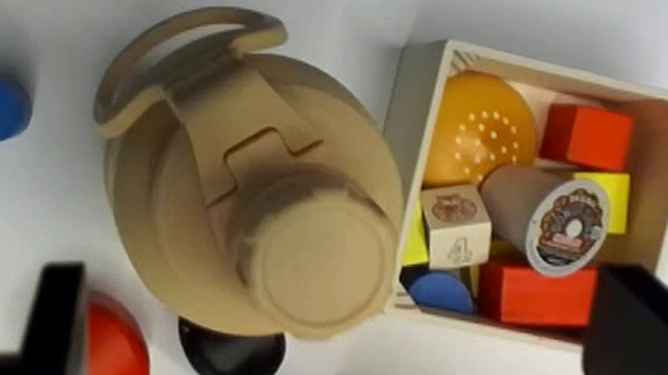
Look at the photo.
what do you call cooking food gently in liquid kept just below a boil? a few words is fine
simmering
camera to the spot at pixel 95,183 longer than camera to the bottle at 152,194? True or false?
true
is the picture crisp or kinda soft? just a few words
a bit soft and blurry
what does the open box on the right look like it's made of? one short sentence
it looks like it's made of light wood.
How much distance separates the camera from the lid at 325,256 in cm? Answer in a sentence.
Its depth is about 23.4 centimeters.
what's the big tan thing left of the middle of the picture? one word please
bottle
